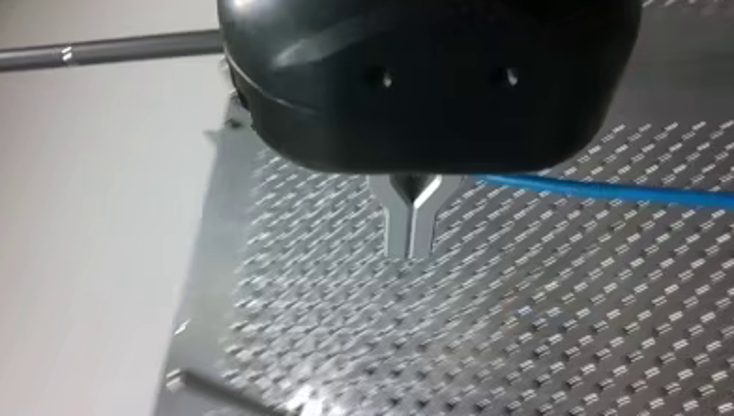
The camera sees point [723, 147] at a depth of 17 inches.
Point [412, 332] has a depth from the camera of 17 inches.
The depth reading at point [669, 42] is 20 inches.
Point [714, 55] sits 19 inches from the camera.
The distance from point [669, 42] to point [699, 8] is 2 inches.
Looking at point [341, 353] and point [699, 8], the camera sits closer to point [341, 353].
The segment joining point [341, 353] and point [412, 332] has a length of 2 inches.
